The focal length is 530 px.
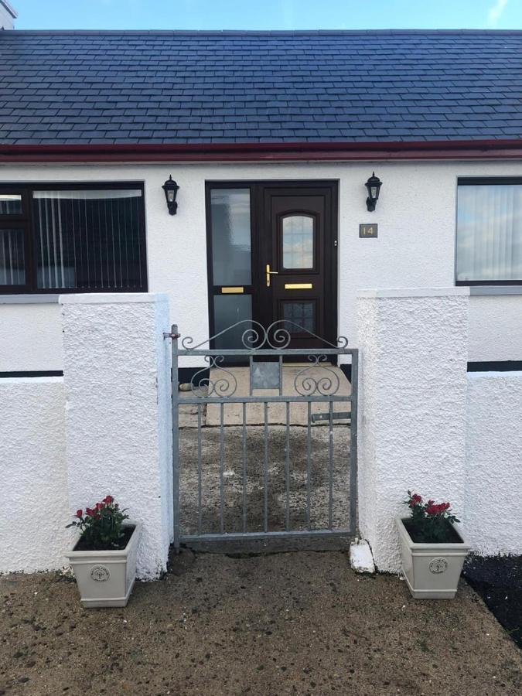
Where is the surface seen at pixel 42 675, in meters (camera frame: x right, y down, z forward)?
(-0.88, 1.32, 2.14)

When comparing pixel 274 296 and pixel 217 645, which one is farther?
pixel 274 296

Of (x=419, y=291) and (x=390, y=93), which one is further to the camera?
(x=390, y=93)

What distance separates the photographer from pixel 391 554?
9.29ft

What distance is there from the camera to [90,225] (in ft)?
22.7

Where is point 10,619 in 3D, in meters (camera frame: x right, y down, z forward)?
(-1.16, 1.26, 2.46)

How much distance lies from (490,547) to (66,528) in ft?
7.61

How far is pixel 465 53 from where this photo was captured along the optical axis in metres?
8.91

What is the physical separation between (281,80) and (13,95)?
12.7 feet

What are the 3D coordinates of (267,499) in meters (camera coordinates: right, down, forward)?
(0.05, 1.03, 3.61)

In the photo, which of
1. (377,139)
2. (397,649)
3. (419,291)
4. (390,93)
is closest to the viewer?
(397,649)

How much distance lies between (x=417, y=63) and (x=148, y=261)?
18.3ft

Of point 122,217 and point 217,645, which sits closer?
point 217,645

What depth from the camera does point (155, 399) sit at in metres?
2.73

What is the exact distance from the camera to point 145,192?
6688 millimetres

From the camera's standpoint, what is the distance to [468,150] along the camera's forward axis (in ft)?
21.4

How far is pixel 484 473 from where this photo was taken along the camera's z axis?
294 cm

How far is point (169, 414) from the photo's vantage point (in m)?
3.05

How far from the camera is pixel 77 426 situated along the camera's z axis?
2727 millimetres

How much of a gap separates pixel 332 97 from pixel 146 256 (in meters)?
3.56

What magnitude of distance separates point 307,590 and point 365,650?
46cm

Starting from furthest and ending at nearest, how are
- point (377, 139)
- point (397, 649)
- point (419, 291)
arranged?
point (377, 139)
point (419, 291)
point (397, 649)

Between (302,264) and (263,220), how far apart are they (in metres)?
0.78
